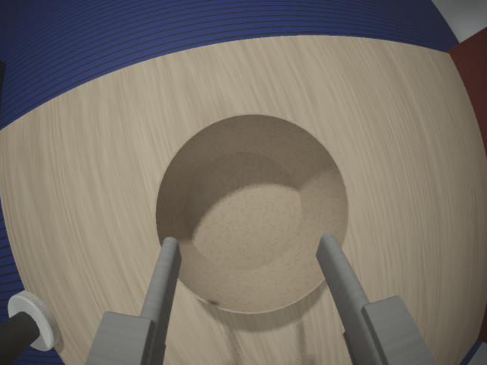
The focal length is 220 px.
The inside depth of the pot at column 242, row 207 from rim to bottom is 6.5 cm.
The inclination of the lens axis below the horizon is 78°.
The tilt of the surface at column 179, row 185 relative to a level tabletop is 71°.
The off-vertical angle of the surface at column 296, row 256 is 20°.
